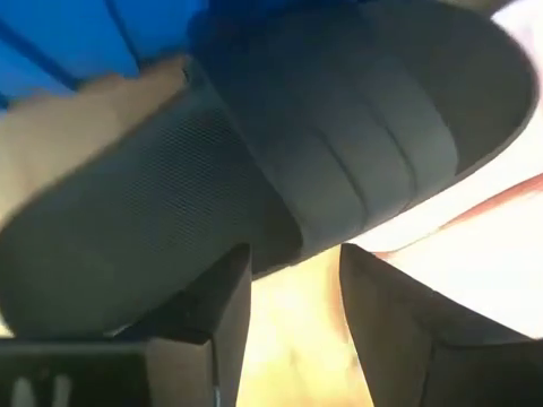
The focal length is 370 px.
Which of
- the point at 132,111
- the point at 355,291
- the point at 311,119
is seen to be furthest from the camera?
the point at 132,111

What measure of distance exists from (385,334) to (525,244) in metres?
0.19

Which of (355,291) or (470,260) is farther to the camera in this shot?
(470,260)

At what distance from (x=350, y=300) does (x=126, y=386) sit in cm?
6.6

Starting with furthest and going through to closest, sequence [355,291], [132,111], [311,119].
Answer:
1. [132,111]
2. [311,119]
3. [355,291]

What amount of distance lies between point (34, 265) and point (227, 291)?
0.380ft

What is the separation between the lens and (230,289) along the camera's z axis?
7.6 centimetres

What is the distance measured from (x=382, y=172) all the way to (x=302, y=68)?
0.161 ft

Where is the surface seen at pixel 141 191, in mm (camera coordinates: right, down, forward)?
(-53, -5, 148)

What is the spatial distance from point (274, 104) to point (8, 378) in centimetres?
11.6

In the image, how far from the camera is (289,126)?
0.13 metres

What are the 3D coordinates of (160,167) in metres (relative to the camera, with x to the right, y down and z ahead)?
(-0.045, -0.015, 0.148)

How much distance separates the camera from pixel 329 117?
0.14 m

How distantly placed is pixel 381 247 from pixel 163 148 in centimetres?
12.4

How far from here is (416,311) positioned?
0.06 meters

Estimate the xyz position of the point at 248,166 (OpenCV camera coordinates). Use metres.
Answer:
(-0.009, -0.015, 0.149)

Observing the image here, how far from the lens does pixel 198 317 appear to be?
63mm

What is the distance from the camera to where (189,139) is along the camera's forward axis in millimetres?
148

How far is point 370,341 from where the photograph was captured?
0.08 meters

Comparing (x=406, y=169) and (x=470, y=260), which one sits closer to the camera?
(x=406, y=169)

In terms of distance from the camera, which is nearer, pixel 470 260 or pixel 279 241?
pixel 279 241

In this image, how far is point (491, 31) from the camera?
0.489 feet

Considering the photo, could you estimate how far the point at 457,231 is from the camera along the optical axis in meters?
0.21
